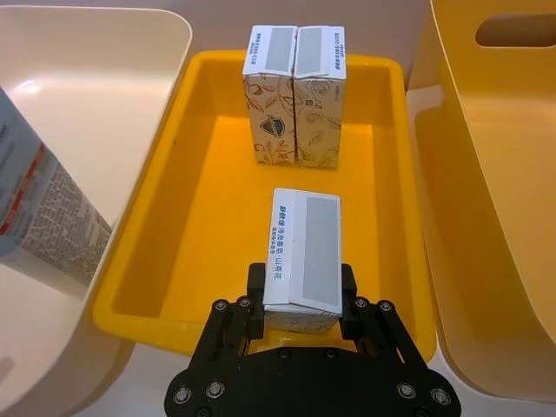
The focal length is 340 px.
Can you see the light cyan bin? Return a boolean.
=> False
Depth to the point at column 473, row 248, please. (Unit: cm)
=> 18 cm.
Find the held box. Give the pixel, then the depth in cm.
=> column 305, row 240, 16 cm
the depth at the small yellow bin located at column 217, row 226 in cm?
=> 28 cm.
